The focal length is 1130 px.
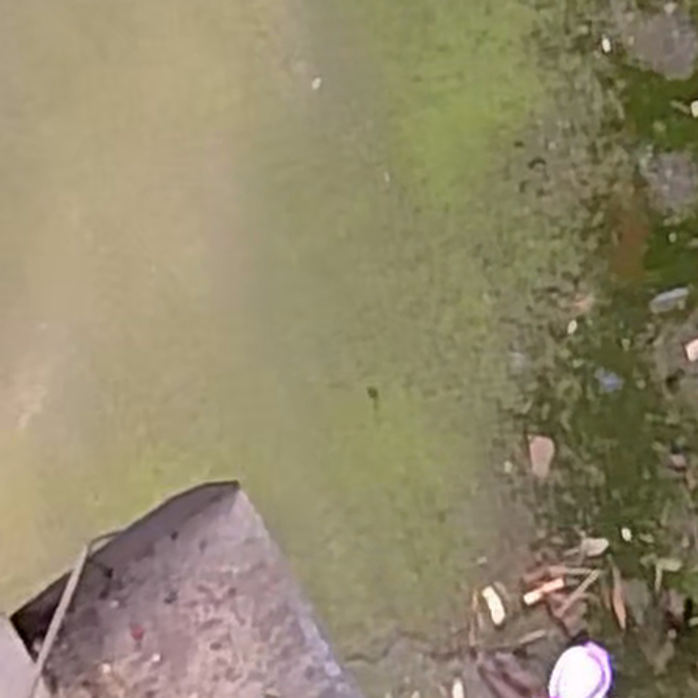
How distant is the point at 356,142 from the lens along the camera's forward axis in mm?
1391

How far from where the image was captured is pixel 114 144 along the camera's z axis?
1.428 meters

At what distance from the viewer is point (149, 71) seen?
147.6 centimetres

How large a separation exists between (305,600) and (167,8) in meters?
0.848

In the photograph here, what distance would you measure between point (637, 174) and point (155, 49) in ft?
2.155

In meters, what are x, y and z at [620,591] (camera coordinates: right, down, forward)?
(0.260, 0.229, 1.091)

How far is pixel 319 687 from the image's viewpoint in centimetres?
106.7

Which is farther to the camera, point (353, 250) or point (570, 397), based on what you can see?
point (353, 250)

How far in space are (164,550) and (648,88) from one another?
790 millimetres

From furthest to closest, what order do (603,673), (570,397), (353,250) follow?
(353,250), (570,397), (603,673)

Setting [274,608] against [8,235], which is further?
[8,235]

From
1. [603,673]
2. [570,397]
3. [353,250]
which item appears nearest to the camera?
[603,673]

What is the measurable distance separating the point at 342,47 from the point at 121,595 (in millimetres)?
746

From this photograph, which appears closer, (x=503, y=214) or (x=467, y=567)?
(x=467, y=567)

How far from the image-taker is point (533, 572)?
1.109m

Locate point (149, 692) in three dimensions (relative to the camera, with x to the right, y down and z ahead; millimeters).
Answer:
(-182, 314, 1090)

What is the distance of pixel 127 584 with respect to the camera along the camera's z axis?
1131mm

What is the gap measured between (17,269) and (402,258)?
0.454 meters

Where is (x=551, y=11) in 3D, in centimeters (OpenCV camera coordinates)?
(26.8, -44.6, 144.9)

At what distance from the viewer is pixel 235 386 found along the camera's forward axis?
4.117 feet

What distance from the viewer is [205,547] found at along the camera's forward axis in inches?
44.79

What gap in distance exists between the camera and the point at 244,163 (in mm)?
1394

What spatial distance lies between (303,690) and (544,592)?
0.794 feet
